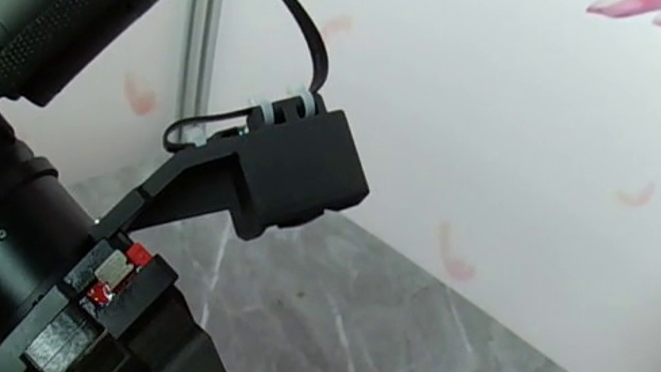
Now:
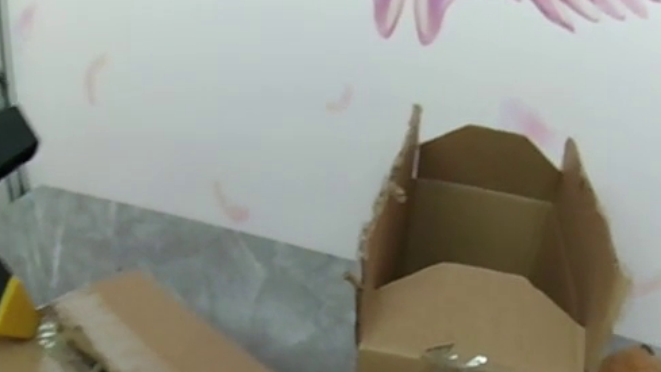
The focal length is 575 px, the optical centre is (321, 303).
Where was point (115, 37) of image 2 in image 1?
[374, 1]
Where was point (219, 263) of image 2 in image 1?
[426, 328]
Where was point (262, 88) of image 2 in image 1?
[549, 140]
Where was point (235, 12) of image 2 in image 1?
[545, 34]
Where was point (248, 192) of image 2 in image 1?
[482, 251]
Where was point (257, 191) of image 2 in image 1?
[494, 254]
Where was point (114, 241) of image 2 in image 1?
[300, 250]
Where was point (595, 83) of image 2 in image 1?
out of view
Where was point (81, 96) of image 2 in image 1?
[306, 56]
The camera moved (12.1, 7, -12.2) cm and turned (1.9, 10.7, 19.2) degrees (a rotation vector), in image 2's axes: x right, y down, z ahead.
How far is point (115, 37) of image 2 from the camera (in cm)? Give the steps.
Same point in image 1: (374, 1)
Lens distortion: too large to triangulate
Depth ≈ 63.0 cm
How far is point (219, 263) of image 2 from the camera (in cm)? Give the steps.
Same point in image 1: (426, 328)
Lens distortion: small
Corrected for the turn = (426, 328) rotated by (-1.9, -10.7, -19.2) degrees = (325, 329)
Shift in x = 325 - 219 = 106 px
Pixels from centre = 325 - 321 = 4 px
Depth = (focal length · move right - pixels from centre · move ahead) / shift = (575 · 12.1 - 4 · (-12.2)) / 106 = (6957.5 - (-48.8)) / 106 = 7006.3 / 106 = 66.1 cm
